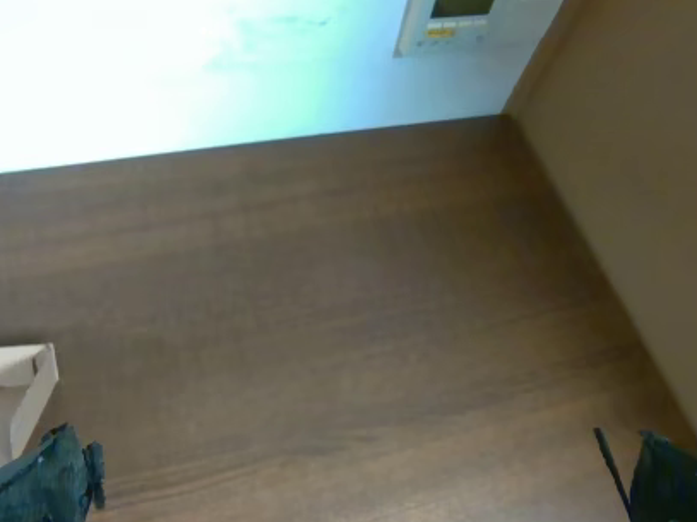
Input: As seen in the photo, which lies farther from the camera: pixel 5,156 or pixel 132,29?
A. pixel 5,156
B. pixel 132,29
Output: A
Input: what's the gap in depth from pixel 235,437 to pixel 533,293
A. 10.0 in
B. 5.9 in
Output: B
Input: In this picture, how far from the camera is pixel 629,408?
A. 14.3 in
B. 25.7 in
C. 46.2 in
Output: B
